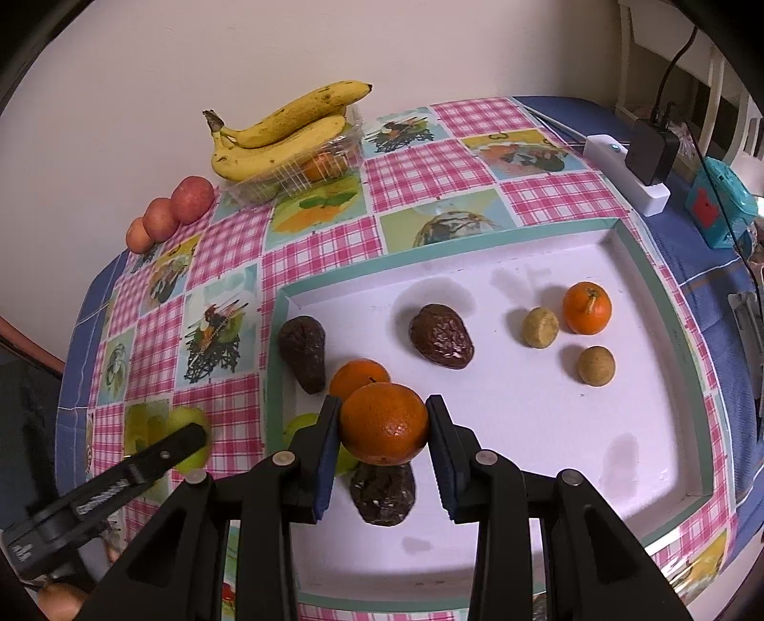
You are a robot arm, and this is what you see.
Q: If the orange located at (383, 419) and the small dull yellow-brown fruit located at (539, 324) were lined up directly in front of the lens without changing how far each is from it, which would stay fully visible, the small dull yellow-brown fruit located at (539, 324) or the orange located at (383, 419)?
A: the orange
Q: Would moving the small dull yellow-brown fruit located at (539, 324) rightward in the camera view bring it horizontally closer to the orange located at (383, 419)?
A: no
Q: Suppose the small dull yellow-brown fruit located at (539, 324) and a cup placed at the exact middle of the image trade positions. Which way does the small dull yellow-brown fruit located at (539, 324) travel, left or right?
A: left
